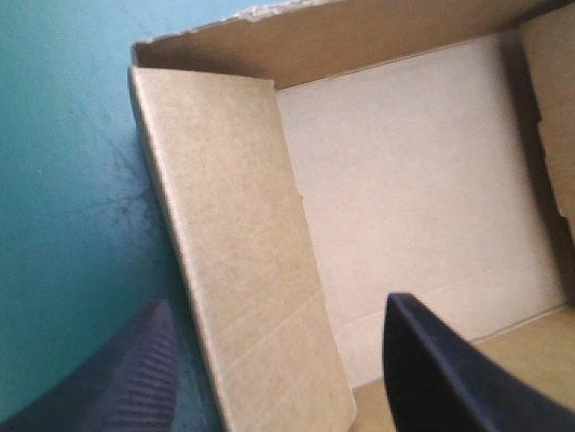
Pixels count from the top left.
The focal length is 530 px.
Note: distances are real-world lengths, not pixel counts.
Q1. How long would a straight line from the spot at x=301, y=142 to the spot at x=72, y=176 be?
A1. About 0.127 m apart.

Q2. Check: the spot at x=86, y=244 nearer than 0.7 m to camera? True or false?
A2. True.

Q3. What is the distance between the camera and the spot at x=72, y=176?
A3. Around 0.282 m.

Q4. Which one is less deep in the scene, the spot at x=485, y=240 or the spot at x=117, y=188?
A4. Going with the spot at x=117, y=188.

